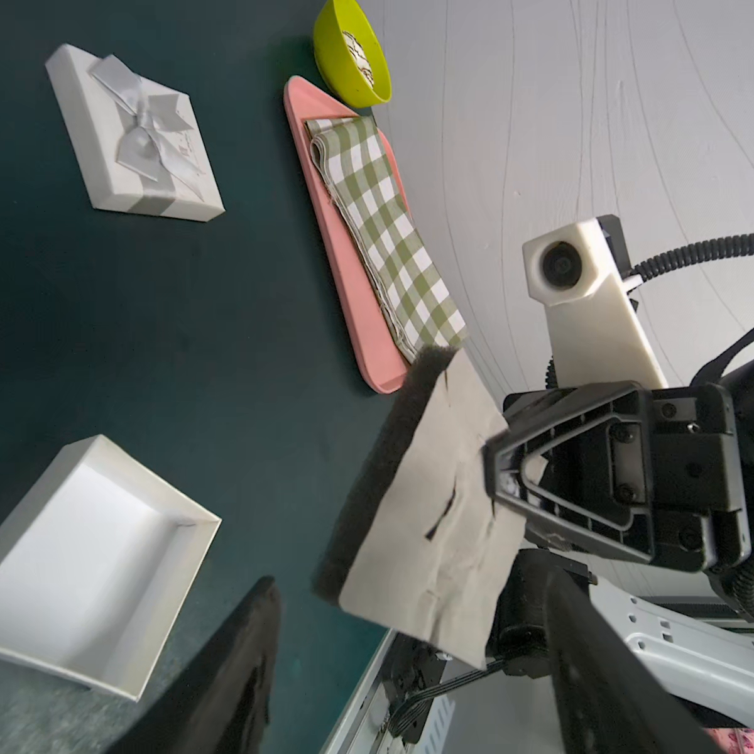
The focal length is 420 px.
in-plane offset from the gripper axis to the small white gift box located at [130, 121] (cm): left 15.2; up 9.4
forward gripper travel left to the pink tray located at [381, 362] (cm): 33.6
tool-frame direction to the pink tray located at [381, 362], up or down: down
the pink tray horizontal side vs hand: left
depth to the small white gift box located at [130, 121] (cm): 22.8
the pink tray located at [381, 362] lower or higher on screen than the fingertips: higher
